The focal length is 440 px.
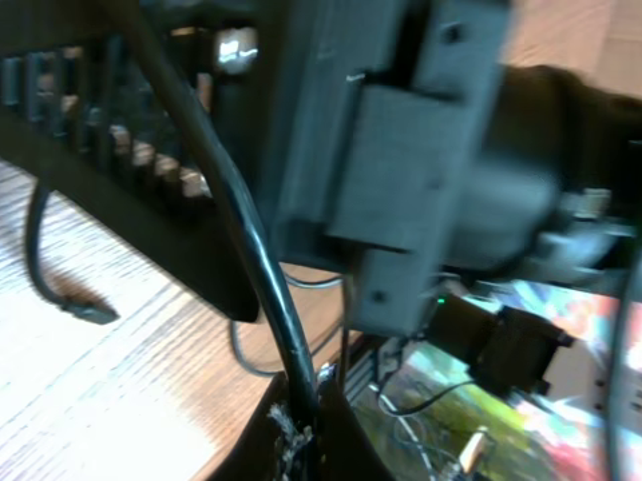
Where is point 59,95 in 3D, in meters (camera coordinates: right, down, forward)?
(-0.051, -0.028, 0.083)

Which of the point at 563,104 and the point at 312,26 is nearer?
the point at 312,26

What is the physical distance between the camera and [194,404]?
0.294 metres

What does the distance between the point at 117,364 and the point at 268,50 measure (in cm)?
21.7

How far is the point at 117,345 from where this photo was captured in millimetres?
229

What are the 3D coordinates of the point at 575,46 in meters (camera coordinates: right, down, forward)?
(0.361, -0.276, 0.619)

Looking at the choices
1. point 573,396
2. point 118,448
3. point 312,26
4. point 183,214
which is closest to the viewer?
point 312,26

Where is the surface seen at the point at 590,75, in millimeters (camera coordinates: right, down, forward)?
(450, -276, 730)

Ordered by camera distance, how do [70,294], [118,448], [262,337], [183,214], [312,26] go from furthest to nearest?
[262,337]
[118,448]
[70,294]
[183,214]
[312,26]

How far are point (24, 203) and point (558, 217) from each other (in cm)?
18.8

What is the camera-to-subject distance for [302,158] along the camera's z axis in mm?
73

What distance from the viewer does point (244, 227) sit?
0.070 metres

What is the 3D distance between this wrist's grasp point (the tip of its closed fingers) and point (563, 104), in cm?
8.9

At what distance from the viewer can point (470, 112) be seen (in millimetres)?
73

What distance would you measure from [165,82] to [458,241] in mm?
74

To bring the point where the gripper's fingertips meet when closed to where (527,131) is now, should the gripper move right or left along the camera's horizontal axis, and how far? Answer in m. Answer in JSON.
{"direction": "right", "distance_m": 0.049}

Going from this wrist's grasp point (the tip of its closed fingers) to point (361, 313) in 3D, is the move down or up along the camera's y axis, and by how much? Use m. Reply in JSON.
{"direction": "up", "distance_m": 0.020}

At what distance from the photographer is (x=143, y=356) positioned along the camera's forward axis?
0.246m

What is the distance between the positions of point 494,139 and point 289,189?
0.167 ft

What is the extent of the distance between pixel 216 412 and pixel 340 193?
28.6 cm

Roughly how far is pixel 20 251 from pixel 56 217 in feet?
0.065

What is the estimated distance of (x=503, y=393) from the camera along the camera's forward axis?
1.297 ft

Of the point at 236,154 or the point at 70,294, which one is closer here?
the point at 236,154

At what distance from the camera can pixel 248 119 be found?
0.074 m

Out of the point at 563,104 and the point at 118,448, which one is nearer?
the point at 563,104

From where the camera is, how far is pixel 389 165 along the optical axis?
0.244ft

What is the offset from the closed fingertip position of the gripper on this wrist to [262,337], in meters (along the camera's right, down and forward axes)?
(-0.040, 0.038, 0.227)
